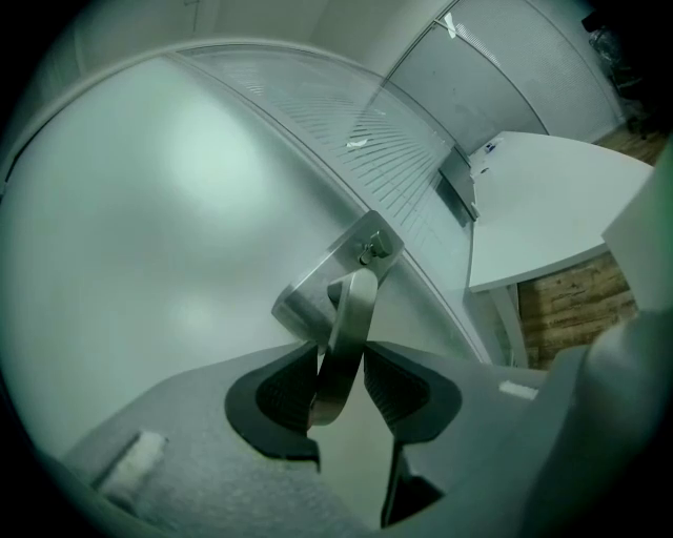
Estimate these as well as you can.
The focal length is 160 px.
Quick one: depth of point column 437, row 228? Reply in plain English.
Close to 15.3 in.
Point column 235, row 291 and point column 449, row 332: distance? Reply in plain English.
Best guess: 15.4 in.
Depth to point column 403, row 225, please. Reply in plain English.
Approximately 12.3 in.
